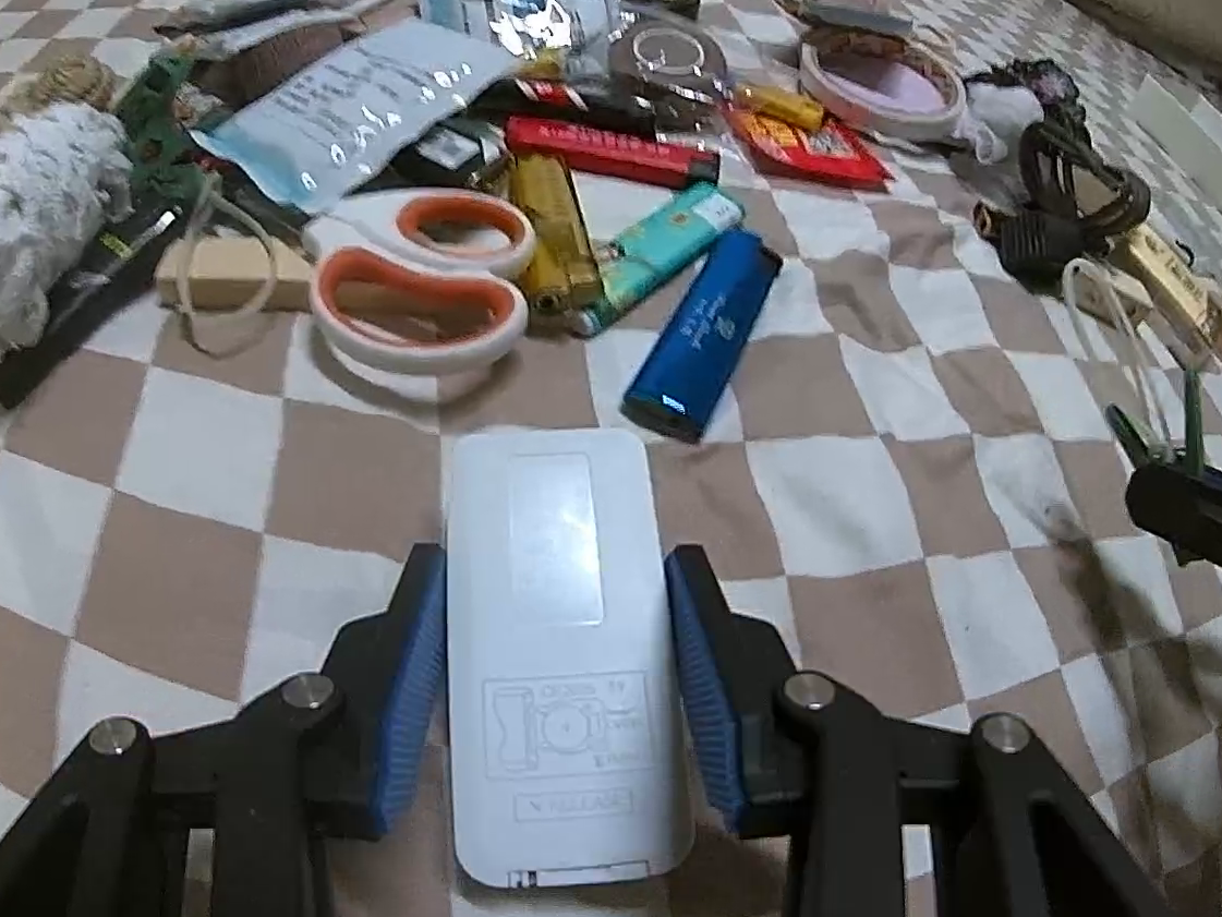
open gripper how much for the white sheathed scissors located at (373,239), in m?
about 0.052 metres

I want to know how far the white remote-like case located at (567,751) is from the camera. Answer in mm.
about 97 millimetres

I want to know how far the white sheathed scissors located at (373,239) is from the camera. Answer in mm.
about 171 millimetres

